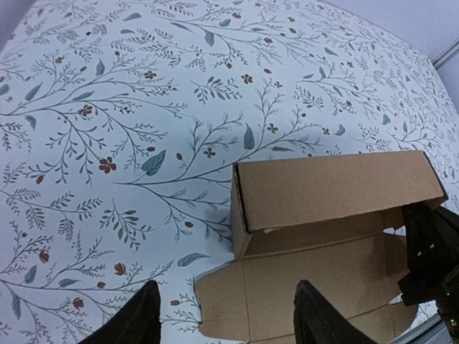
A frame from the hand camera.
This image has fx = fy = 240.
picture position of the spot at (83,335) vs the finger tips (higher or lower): Lower.
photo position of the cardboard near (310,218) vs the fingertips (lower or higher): Higher.
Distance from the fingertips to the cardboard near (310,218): 2.9 inches.
